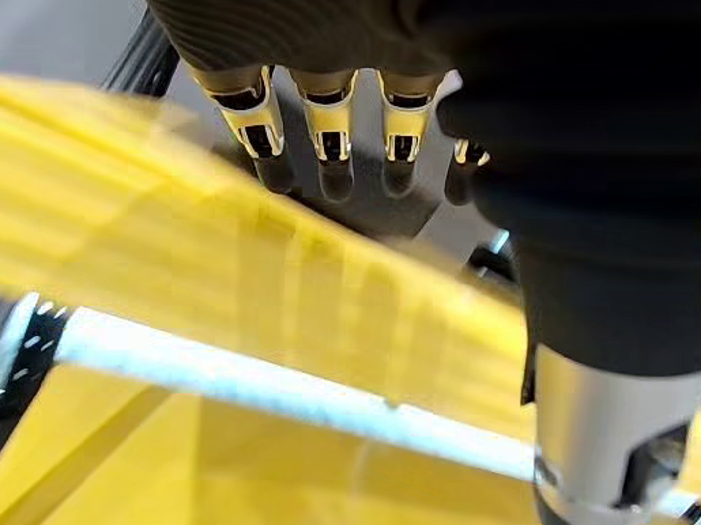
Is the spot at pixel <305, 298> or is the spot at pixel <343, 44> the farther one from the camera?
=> Comparing how far the spot at pixel <305, 298> and the spot at pixel <343, 44> are from the camera, the farther is the spot at pixel <305, 298>.
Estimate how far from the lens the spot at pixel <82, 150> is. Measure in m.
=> Measured from the camera, the spot at pixel <82, 150> is 0.140 meters away.
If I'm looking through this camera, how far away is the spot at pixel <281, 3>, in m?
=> The spot at pixel <281, 3> lies at roughly 0.075 meters from the camera.
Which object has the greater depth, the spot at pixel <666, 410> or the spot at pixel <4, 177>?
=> Of the two, the spot at pixel <666, 410> and the spot at pixel <4, 177>, the farther is the spot at pixel <4, 177>.
